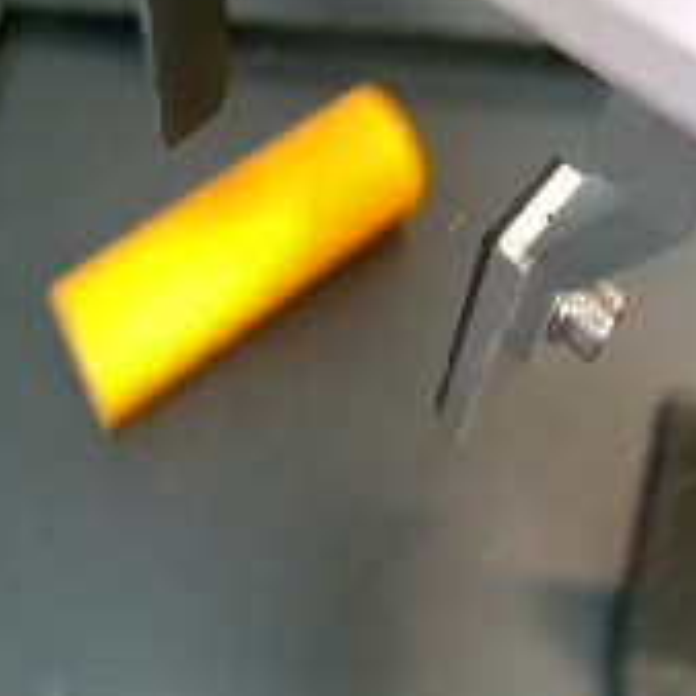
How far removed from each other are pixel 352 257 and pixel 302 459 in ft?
0.171

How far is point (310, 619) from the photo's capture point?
0.144m

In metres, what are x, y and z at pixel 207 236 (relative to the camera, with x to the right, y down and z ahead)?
(-0.036, -0.021, 0.162)

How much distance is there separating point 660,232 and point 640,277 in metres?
0.104

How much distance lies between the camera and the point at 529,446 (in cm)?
16.6

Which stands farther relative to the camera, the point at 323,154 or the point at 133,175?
the point at 133,175

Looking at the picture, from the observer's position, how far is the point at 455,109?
22.2 centimetres

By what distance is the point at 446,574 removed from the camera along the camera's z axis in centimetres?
15.0

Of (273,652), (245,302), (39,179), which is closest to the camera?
(273,652)

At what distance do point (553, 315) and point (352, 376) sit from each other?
0.069m

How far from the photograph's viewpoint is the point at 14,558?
0.145 metres

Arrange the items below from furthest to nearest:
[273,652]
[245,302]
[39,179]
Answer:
[39,179], [245,302], [273,652]

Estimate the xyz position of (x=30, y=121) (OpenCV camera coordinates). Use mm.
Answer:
(-110, -59, 214)

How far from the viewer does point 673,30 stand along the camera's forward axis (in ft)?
0.211

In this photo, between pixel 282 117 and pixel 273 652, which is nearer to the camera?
pixel 273 652

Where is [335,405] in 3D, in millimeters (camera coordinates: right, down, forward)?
(-3, 11, 169)

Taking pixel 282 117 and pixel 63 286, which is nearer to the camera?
pixel 63 286

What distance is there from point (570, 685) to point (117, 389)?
112mm

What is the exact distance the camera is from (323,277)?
187 millimetres

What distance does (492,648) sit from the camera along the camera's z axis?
143 millimetres

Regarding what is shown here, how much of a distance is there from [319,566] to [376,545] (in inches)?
0.55

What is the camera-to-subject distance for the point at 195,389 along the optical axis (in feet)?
0.554

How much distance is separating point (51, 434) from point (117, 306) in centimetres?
3.4
